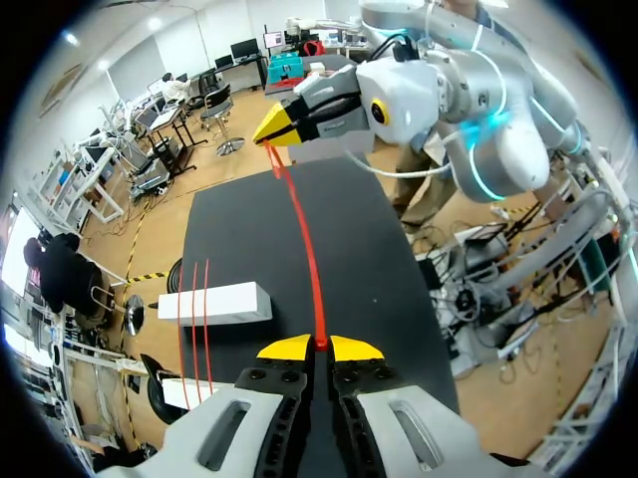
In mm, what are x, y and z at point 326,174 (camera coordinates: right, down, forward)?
(10, -249, 707)

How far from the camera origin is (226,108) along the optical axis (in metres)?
1.651

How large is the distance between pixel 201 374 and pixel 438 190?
128.2 cm

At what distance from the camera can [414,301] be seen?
48.4 centimetres

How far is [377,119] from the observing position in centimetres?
16.8

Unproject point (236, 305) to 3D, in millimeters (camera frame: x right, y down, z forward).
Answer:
(-175, 120, 390)

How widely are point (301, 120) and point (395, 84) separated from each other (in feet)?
0.347

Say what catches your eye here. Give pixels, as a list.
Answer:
- tape [308,248]

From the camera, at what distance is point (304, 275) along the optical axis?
53.5 cm

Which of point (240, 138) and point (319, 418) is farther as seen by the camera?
point (240, 138)

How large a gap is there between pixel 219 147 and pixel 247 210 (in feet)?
7.029

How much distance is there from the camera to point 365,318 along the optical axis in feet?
1.556

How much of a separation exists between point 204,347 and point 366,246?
0.516 meters

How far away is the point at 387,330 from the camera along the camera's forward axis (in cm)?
45.6

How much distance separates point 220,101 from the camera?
1514 millimetres

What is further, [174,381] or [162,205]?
[162,205]

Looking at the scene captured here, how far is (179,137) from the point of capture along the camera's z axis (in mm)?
2133

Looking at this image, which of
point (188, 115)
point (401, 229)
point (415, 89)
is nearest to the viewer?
point (415, 89)
